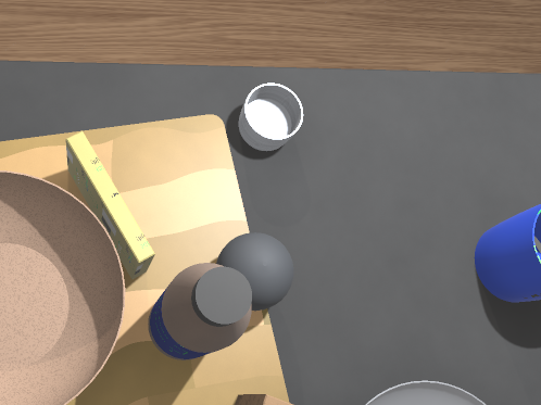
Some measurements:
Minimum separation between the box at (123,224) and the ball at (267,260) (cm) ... 4.7
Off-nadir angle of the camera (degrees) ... 23
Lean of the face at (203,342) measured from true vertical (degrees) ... 24
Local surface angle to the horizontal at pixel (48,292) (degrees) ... 0
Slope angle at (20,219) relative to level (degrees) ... 41
